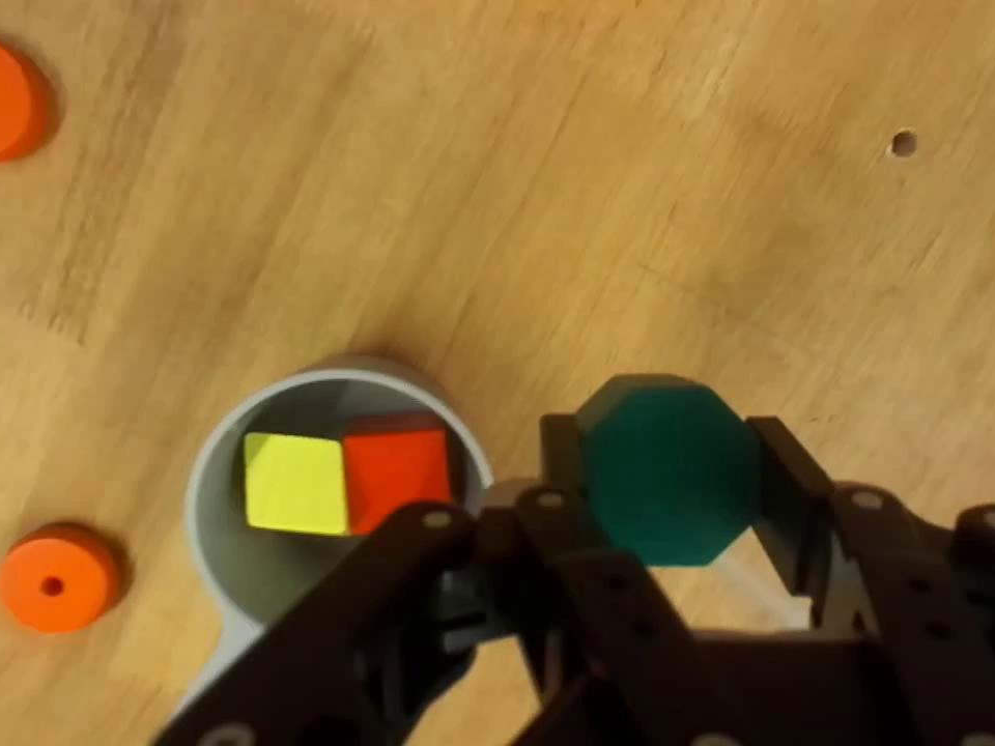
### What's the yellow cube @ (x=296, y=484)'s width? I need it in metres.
0.030

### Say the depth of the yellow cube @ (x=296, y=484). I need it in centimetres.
23.2

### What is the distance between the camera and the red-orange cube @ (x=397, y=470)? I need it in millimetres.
237

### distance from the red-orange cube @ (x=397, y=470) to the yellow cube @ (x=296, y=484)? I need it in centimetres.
3.0

